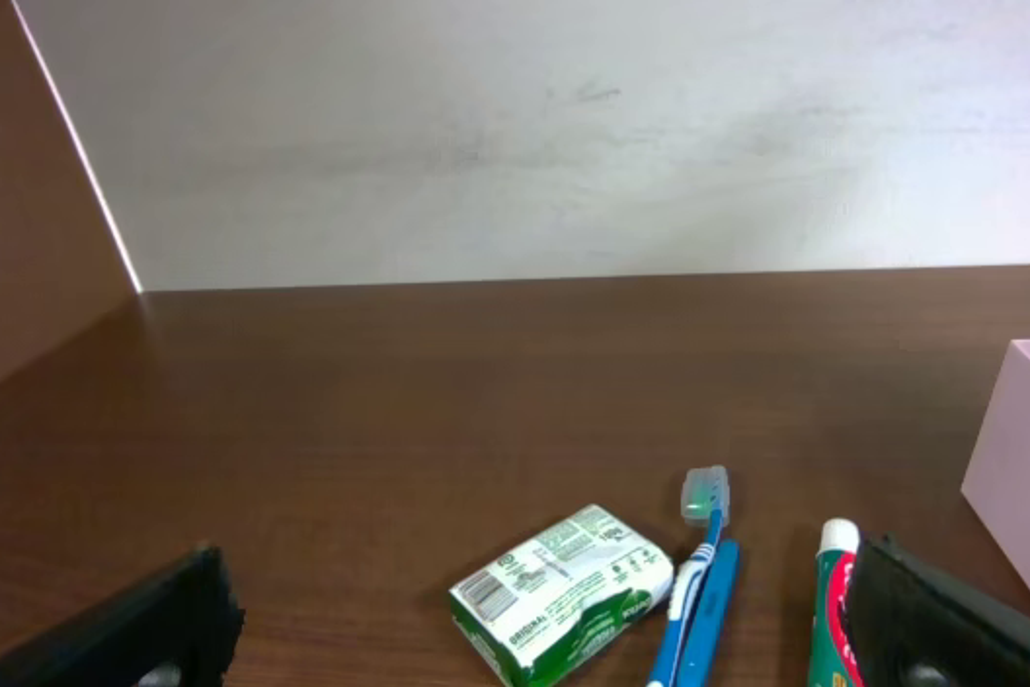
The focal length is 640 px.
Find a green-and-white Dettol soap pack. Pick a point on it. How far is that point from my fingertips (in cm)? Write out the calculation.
Where the fingertips would meet: pixel (540, 576), depth ≈ 9.5 cm
Green-and-white Dettol soap pack: pixel (554, 598), depth ≈ 25.8 cm
Forward = object depth - fingertip depth = 25.8 - 9.5 = 16.3 cm
Right of the fingertips ≈ 0.4 cm
Down from the fingertips ≈ 6.6 cm
Distance = sqrt(forward^2 + right^2 + down^2) = sqrt(16.3^2 + 0.4^2 + 6.6^2) = 17.6 cm
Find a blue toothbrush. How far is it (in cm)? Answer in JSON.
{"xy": [707, 488], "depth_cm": 33.3}
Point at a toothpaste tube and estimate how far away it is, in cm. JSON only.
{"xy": [828, 656], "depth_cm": 24.4}
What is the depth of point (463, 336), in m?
0.547
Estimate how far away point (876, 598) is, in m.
0.087
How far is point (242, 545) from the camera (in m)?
0.348
